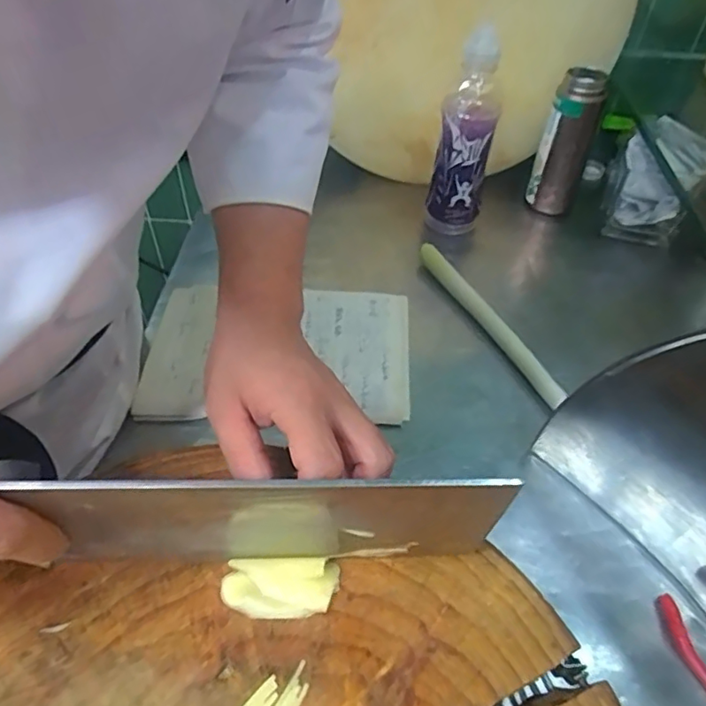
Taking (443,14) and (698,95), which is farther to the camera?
(698,95)

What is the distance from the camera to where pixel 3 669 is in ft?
0.913

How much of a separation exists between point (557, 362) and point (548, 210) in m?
0.227

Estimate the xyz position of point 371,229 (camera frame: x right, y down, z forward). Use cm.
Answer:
(2.4, -16.3, 74.5)

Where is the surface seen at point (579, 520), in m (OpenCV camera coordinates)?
(0.190, 0.141, 0.472)

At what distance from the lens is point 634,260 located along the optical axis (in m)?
0.685

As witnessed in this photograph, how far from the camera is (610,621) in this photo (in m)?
0.423

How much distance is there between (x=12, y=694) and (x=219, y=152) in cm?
31.5

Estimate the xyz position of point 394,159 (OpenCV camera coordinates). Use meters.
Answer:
(0.056, -0.263, 0.765)

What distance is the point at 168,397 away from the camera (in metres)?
0.526

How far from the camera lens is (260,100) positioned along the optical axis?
0.355 m

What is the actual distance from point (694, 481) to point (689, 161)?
0.381 metres

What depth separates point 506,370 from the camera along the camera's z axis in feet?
1.883

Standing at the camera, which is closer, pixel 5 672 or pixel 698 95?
pixel 5 672

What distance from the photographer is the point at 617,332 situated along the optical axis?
24.17 inches

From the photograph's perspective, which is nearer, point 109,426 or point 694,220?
point 109,426

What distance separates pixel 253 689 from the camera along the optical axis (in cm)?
27.5

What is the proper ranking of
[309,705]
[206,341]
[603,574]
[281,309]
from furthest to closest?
[206,341]
[603,574]
[281,309]
[309,705]

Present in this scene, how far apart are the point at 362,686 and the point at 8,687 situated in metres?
0.172

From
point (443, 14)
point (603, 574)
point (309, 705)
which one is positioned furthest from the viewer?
point (443, 14)

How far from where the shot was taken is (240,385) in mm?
306

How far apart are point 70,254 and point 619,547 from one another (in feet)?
1.468

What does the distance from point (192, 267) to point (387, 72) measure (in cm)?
33.4
